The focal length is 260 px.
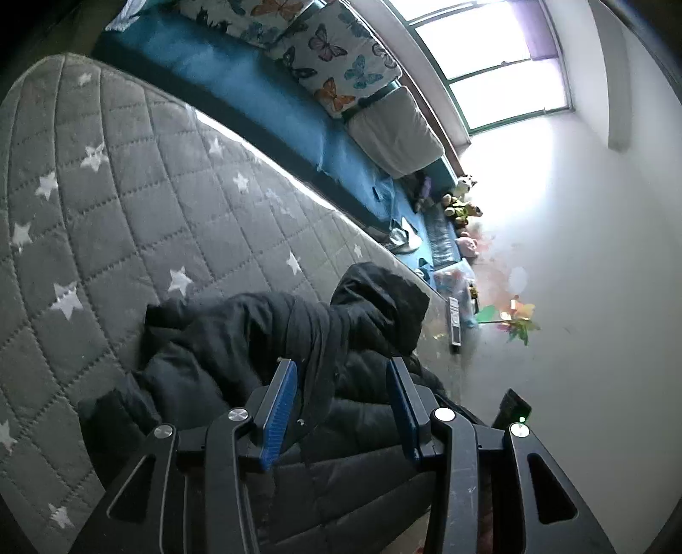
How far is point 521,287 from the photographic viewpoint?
1.927 meters

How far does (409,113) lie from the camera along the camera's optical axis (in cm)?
148.6

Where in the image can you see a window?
(490, 56)

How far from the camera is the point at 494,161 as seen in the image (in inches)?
96.47

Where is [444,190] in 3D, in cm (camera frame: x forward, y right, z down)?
(241.9, 105.8, -105.4)

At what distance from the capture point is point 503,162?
7.728 ft

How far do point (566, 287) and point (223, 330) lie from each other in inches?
96.38

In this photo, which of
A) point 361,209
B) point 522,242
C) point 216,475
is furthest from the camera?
point 522,242

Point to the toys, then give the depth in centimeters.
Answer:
(462, 205), 241.9 centimeters

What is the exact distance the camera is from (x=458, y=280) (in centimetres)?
193.5

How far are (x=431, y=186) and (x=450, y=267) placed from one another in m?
0.885

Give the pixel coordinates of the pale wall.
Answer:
[596,255]

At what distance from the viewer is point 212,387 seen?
14.6 centimetres

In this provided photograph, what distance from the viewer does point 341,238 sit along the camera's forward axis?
46.6 cm

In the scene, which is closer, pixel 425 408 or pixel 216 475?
pixel 216 475

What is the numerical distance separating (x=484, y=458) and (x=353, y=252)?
43.8 centimetres

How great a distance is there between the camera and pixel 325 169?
1201 mm

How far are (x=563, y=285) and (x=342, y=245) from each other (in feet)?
7.272

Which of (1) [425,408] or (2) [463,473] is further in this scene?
(1) [425,408]

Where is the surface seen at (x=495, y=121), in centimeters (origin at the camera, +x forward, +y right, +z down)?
(243.6, 199.4, -222.0)
